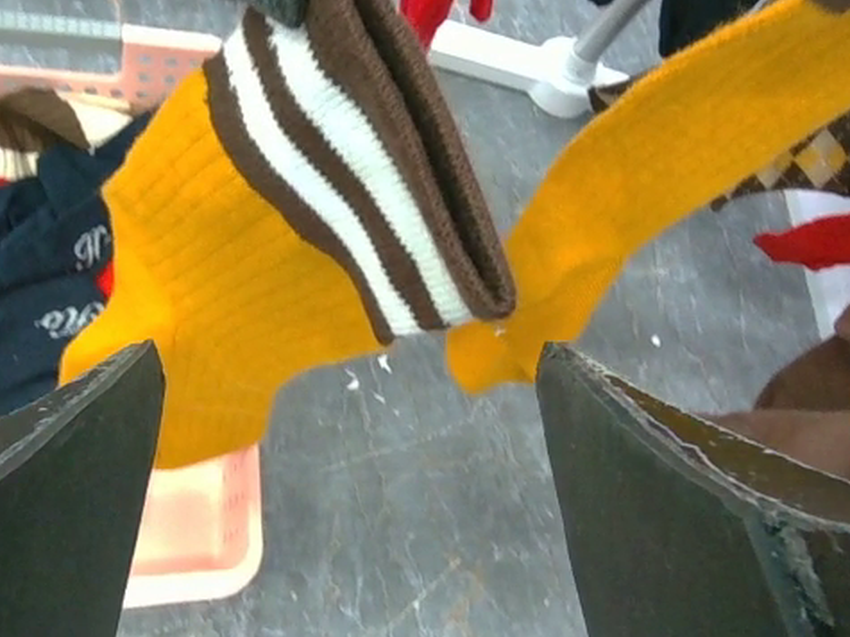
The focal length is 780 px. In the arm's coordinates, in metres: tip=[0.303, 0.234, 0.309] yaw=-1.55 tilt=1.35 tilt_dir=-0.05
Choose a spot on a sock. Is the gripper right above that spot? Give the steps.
Sock: at (738, 97)
Spot straight below the gripper: (185, 537)
Gap right in the image: about 0.089 m
Gap up in the image: about 0.067 m
Image right, in the arm's axes = (cos(yaw), sin(yaw)) = (cos(-1.55), sin(-1.55)) = (0.021, -1.000)
Image up, in the arm's axes = (-sin(yaw), cos(yaw)) = (1.000, 0.021)
Move = gap right * image right + gap up * image up = 0.089 * (0.021, -1.000) + 0.067 * (1.000, 0.021) = (0.069, -0.088) m
New position = tip + move = (0.303, 0.234) + (0.069, -0.088) = (0.372, 0.146) m
Distance to move = sqrt(0.069^2 + (-0.088)^2) = 0.112 m
Lined up (within 0.02 m)? 0.112 >= 0.02, so no
